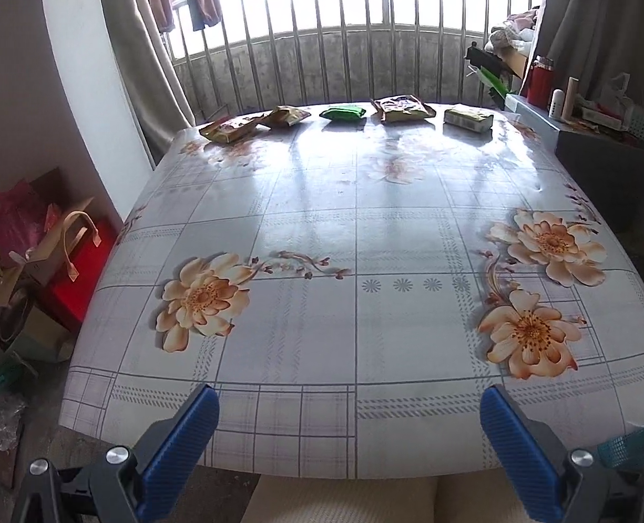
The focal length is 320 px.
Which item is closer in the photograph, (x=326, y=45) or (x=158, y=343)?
(x=158, y=343)

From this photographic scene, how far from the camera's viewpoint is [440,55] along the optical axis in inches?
65.83

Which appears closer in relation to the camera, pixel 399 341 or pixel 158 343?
pixel 399 341

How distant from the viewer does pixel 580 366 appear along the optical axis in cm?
17.3

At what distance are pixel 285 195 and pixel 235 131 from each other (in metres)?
0.250

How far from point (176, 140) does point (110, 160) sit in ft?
1.600

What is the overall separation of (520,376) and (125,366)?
30.6 cm

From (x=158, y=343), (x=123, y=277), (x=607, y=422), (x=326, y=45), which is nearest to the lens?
(x=607, y=422)

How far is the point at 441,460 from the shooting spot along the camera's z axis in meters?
0.155

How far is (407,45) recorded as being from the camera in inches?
65.53

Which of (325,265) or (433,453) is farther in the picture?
(325,265)

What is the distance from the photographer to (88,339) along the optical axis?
254mm

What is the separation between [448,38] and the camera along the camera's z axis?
5.160 feet

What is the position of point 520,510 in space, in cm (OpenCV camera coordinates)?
(13.0, 16.1, 13.5)

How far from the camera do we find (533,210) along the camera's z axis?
305 millimetres

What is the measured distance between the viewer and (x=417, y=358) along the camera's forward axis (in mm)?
204

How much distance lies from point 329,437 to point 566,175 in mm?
459

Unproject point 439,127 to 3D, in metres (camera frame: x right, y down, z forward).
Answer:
(0.190, -0.228, 0.483)

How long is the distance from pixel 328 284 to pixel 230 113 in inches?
87.23

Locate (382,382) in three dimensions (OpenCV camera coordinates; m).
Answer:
(0.039, 0.077, 0.196)

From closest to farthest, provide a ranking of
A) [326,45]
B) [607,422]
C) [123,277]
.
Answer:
[607,422], [123,277], [326,45]

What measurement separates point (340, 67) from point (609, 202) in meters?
1.693

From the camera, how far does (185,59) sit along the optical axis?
1763mm
